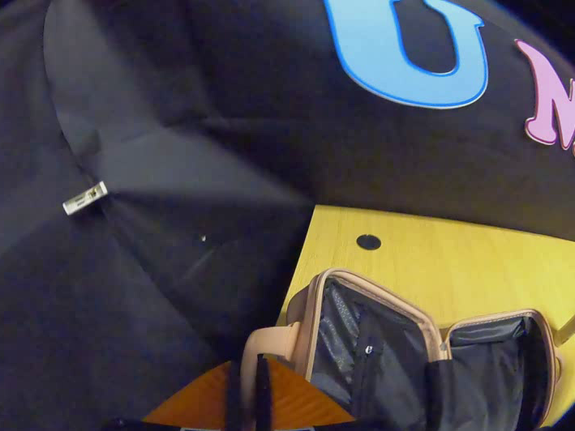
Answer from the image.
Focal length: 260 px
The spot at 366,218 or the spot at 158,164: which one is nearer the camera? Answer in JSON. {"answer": "spot at 158,164"}
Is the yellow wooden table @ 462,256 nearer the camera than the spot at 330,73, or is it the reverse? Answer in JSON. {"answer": "spot at 330,73"}
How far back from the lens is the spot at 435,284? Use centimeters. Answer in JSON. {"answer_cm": 45.4}
